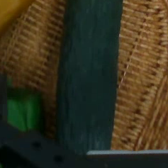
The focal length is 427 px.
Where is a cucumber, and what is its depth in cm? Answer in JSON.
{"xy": [89, 36], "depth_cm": 27.9}
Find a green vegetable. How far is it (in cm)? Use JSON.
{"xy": [15, 110], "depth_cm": 26.7}
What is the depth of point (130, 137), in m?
0.306
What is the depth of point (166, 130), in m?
0.297
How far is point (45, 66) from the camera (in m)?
0.324
